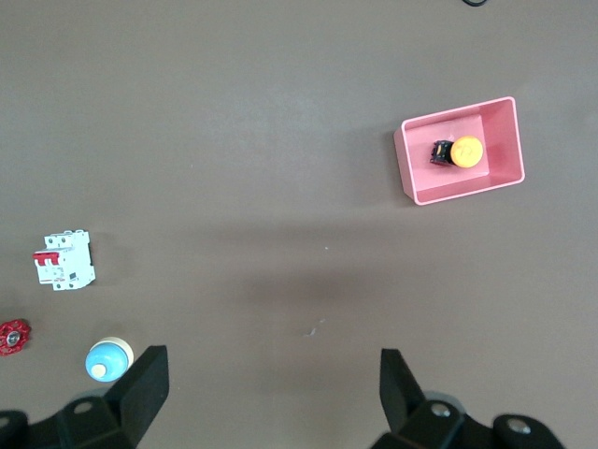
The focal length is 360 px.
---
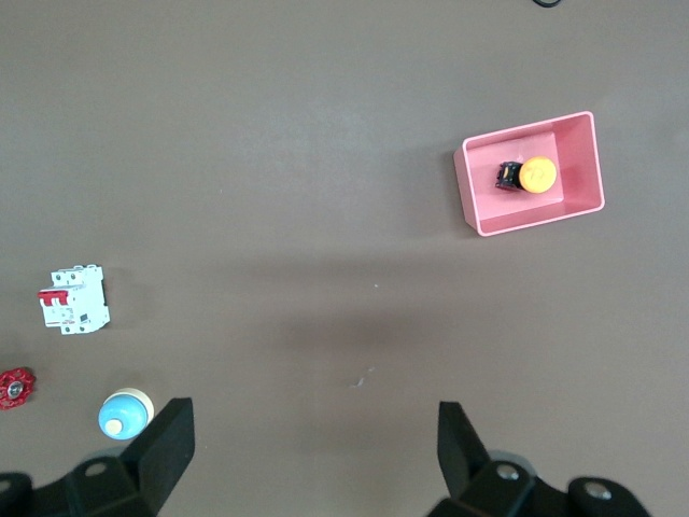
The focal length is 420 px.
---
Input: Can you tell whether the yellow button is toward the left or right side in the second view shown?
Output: right
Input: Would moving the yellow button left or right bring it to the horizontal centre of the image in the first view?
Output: left
